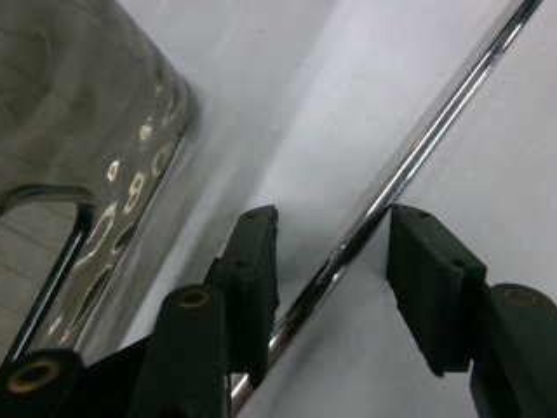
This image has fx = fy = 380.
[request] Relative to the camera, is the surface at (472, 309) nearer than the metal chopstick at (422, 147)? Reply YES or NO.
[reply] YES
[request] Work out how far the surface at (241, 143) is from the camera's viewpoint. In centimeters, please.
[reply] Approx. 11.2 cm
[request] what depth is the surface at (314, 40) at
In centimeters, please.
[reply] Approx. 11.0 cm
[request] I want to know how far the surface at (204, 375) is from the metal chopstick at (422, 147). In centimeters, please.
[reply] Approx. 8.7 cm
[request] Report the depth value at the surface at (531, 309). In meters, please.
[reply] Approx. 0.060 m
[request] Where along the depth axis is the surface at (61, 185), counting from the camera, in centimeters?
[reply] Approx. 6.5 cm
